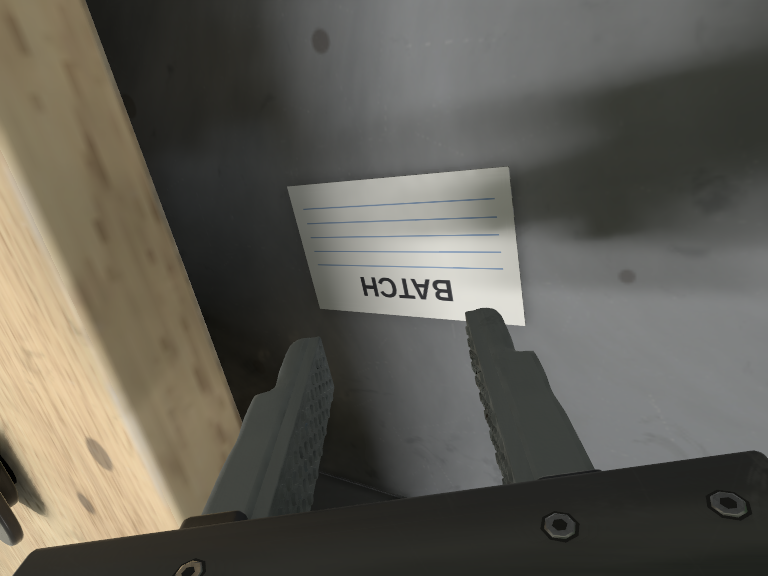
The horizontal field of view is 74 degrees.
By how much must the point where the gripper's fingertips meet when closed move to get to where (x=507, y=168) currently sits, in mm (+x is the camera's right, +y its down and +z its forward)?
(48, -70, 50)

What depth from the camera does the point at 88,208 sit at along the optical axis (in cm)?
14.0

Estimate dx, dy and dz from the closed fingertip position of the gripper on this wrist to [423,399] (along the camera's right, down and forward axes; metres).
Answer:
(0.019, 0.046, 0.138)

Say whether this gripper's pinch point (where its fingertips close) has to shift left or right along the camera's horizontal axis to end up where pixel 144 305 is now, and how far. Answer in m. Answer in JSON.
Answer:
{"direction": "left", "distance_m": 0.077}

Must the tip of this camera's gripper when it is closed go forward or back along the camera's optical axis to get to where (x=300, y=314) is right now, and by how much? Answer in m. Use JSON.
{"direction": "forward", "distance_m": 0.163}

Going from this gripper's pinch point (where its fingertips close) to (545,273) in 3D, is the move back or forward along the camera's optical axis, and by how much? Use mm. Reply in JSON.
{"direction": "forward", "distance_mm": 64}

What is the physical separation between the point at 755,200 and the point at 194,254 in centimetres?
32.0

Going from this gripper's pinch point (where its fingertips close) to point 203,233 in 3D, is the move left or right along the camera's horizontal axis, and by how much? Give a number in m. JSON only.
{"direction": "left", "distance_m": 0.126}

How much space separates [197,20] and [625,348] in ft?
0.883

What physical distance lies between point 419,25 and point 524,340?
14.9cm

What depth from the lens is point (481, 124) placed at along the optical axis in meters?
0.214

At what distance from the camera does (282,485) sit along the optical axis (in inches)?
4.10

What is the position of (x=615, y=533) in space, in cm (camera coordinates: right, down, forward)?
(2.9, 3.0, 6.3)

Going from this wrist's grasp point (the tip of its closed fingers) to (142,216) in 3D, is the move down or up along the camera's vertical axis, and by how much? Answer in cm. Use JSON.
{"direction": "up", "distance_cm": 4.2}

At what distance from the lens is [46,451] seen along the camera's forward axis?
0.684 ft

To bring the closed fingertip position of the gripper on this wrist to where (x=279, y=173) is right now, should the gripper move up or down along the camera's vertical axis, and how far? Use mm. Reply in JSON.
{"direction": "up", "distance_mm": 84}

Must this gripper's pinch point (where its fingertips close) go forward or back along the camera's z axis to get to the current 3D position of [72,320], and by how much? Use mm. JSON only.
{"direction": "back", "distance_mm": 23}

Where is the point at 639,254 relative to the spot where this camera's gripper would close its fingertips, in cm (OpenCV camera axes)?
(9.8, -3.3, 4.0)

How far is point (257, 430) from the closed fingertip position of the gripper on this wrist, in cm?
5.7

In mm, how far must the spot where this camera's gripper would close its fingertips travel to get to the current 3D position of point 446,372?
126
